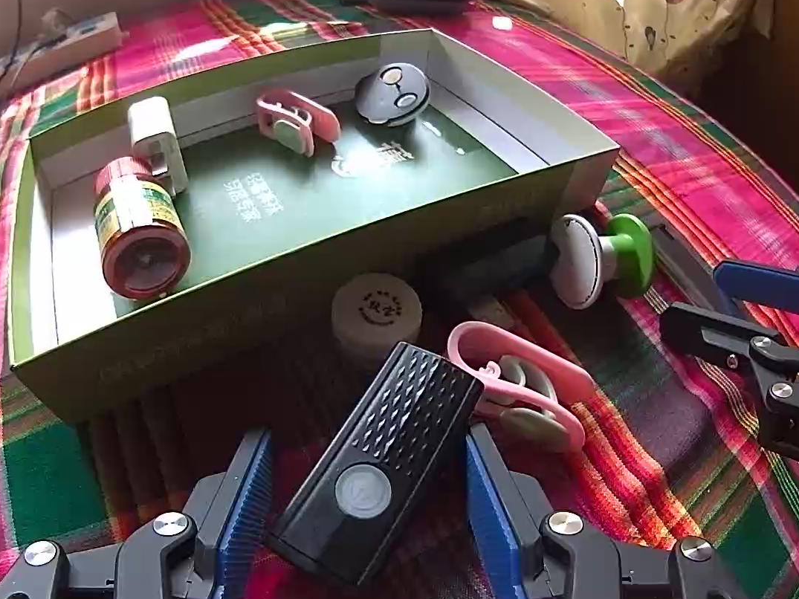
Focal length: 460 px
Query: In this picture, how far from the camera is the round grey button near [364, 487]? Roughly is fine.
Result: Approx. 10 centimeters
Query: Is the breadth of the round grey button near [364, 487] smaller than 2.7 centimeters? Answer yes or no.
Result: Yes
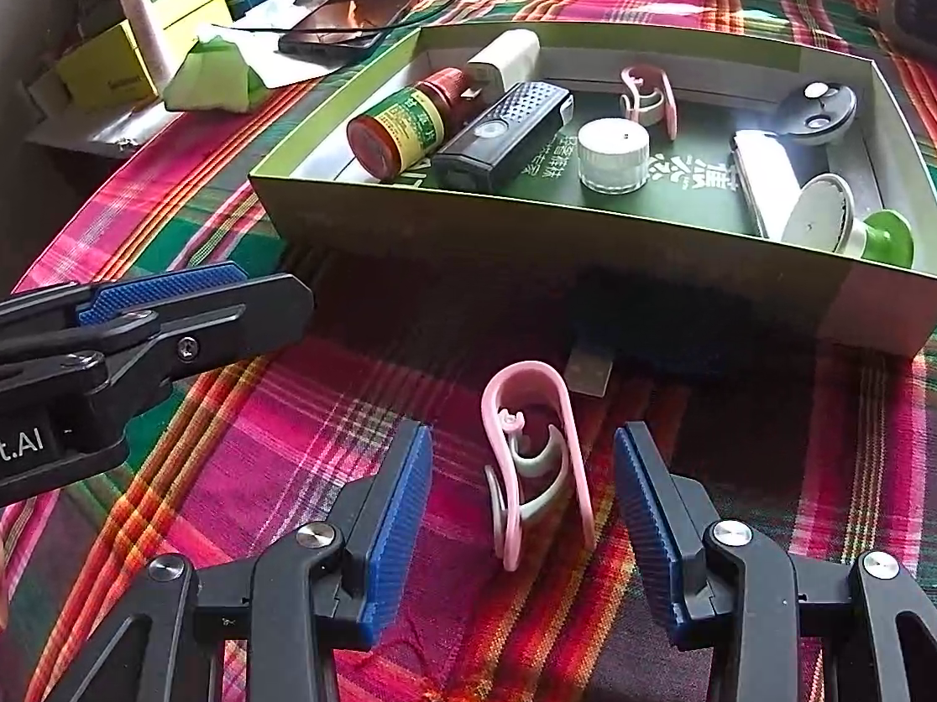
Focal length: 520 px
Query: In this picture, how far from the camera is the pink plastic clip near [648, 101]? Roughly is fine.
Result: Approx. 21 centimeters
Query: Is the breadth of the white cap near [611, 146] smaller than 1.6 centimeters? Answer yes or no.
Result: No
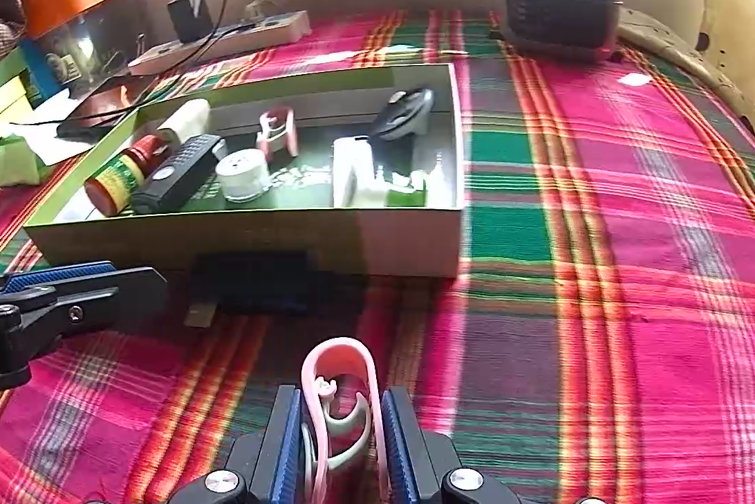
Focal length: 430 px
Query: In this picture, how far from the camera is the white cap near [242, 172]? Roughly is fine.
Result: Approx. 21 centimeters
